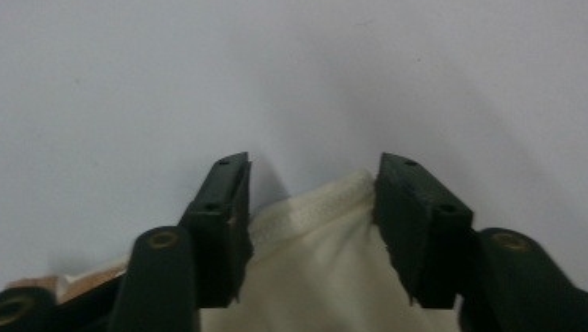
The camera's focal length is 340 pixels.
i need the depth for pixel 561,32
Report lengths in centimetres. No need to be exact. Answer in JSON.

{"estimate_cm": 14}

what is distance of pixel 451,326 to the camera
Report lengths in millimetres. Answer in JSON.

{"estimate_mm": 84}

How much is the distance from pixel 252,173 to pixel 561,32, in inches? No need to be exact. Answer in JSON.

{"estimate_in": 5}

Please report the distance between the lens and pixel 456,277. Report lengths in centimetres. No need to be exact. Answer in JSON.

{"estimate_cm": 7}

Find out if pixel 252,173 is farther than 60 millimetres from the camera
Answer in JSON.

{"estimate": true}

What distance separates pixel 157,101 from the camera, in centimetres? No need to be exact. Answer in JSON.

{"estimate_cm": 12}

